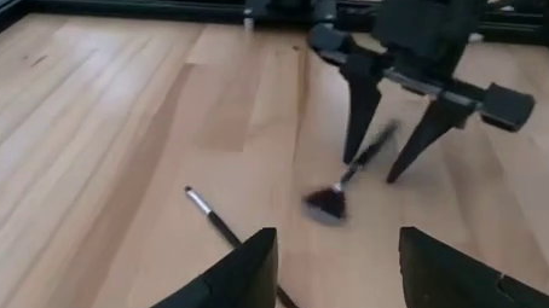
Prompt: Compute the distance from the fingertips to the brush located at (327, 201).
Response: 195 millimetres.

